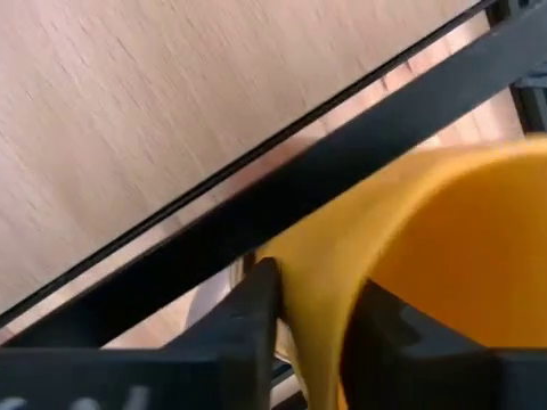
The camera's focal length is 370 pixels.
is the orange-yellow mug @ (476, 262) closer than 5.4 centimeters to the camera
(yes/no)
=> No
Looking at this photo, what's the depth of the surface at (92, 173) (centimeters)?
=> It's 9.1 centimeters away.
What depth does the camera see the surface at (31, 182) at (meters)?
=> The camera is 0.088 meters from the surface at (31, 182).
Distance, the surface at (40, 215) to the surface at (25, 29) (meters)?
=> approx 0.043 meters
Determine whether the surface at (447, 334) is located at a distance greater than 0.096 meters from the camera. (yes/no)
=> No
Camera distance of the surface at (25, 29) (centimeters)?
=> The surface at (25, 29) sits about 7.9 centimeters away.
